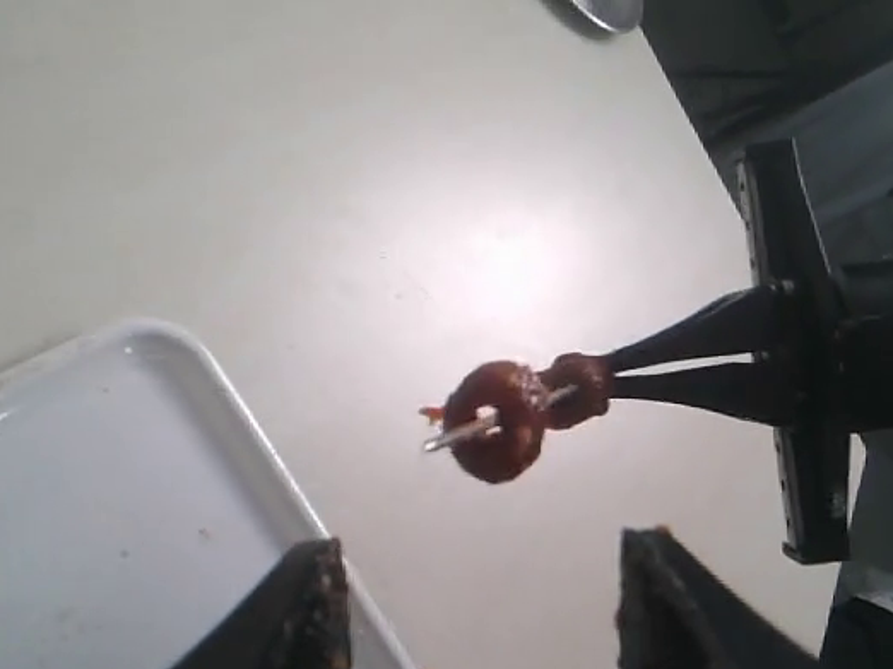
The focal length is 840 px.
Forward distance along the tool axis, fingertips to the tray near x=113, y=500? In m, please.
approximately 0.169 m
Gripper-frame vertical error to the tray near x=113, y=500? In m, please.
down by 0.078 m
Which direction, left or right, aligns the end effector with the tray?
left
